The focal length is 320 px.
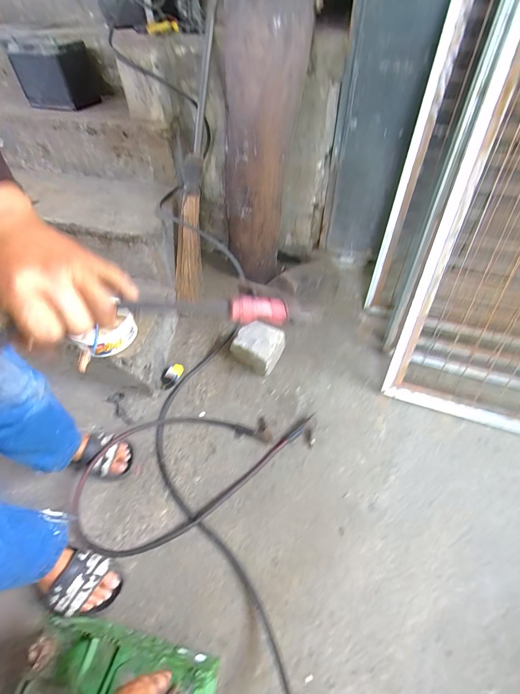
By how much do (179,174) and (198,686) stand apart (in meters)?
1.376

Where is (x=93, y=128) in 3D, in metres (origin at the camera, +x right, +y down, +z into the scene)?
(-0.566, -0.744, 1.106)

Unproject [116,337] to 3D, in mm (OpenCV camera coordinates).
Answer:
(-427, -29, 965)

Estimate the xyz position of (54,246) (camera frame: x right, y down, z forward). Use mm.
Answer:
(-180, -87, 283)

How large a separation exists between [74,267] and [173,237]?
0.869m

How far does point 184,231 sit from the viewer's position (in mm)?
1070

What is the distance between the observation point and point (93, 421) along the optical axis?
1007 mm

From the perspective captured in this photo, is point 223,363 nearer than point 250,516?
No

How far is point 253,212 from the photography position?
120.1cm

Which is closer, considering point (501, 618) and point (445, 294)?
point (501, 618)

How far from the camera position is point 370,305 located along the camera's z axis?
123.8 cm

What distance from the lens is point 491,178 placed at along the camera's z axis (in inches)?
31.24

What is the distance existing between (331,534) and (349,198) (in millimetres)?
1092

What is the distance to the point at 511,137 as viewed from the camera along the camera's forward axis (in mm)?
747

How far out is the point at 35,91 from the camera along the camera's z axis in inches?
43.85

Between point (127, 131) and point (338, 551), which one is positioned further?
point (127, 131)

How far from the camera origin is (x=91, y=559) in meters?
0.744

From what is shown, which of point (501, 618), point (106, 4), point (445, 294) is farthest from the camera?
point (106, 4)

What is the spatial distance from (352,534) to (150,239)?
101.5 cm

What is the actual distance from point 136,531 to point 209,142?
4.014 feet

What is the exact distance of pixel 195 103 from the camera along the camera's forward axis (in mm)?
1005

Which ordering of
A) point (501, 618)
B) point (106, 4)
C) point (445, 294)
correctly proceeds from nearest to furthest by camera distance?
point (501, 618), point (445, 294), point (106, 4)

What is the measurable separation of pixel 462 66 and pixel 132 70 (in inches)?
35.43
